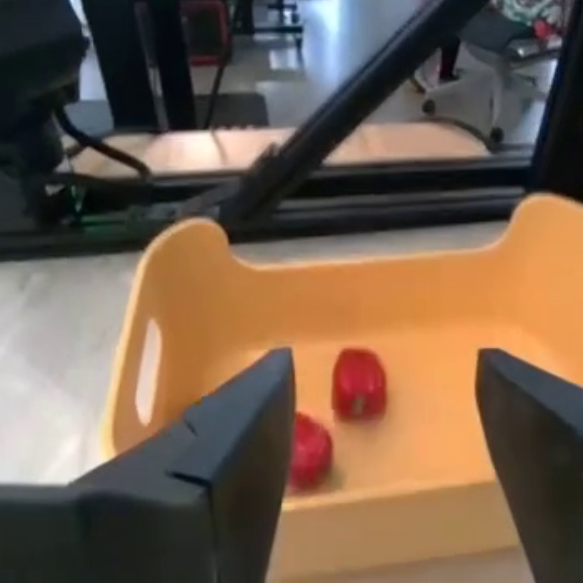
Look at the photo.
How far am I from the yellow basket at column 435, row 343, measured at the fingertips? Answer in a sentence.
The gap is 17.4 cm.
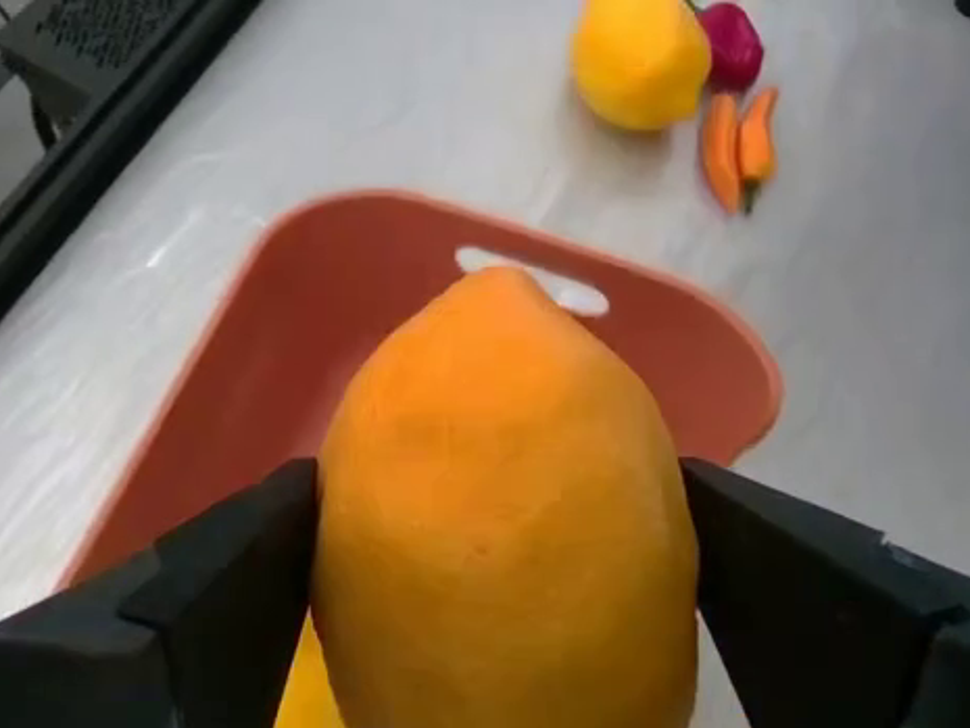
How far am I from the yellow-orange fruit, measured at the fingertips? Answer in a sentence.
The gap is 3.1 cm.
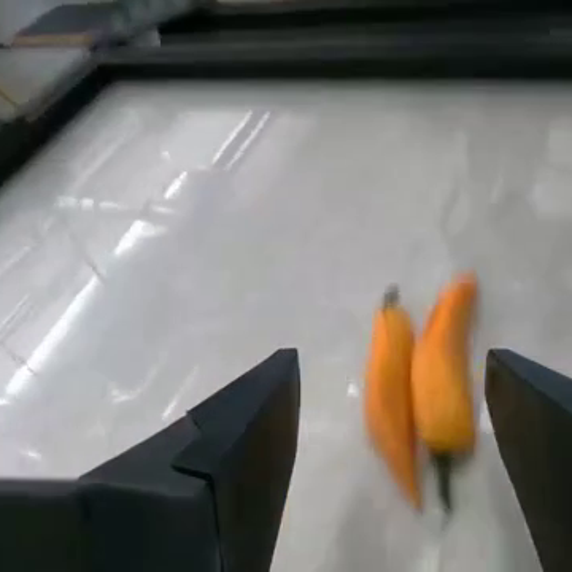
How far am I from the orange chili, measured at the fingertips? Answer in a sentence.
The gap is 2.1 cm.
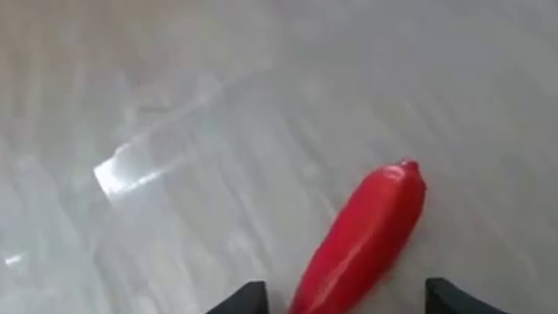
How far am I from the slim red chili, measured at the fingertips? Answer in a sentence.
The gap is 2.0 cm.
